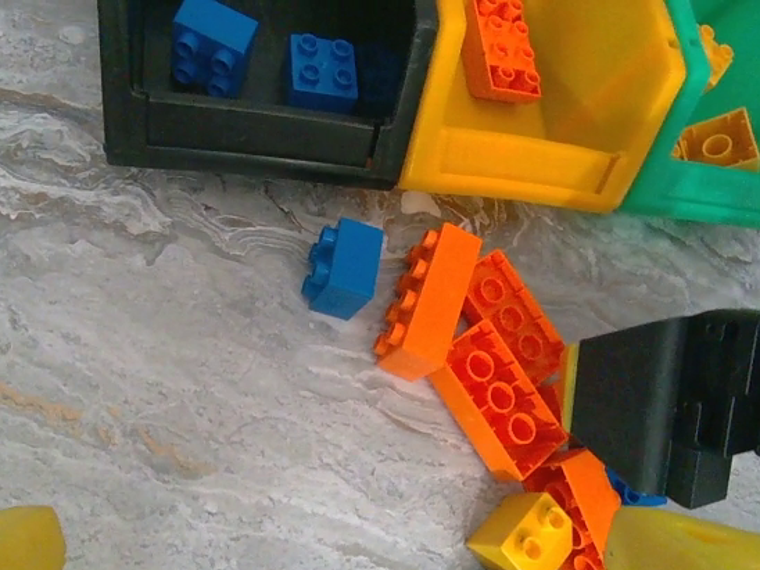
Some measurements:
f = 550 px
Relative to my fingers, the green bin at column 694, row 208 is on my right.
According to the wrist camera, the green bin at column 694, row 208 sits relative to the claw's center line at 0.9 centimetres up.
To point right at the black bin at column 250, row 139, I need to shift 3.3 centimetres left and 4.8 centimetres up.
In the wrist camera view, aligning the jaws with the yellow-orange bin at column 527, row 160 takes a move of 8.9 centimetres right and 3.7 centimetres up.
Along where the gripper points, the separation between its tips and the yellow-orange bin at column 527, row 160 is 18.9 centimetres.
